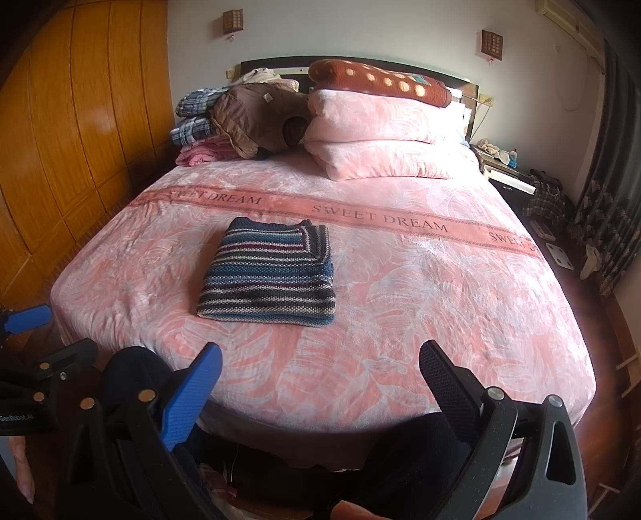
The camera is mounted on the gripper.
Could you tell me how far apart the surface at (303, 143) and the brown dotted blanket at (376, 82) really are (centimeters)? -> 48.1 centimetres
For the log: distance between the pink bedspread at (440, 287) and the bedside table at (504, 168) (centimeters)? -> 169.9 centimetres
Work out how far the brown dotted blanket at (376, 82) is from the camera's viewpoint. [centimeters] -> 68.8 centimetres
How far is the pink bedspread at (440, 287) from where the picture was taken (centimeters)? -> 52.6 centimetres
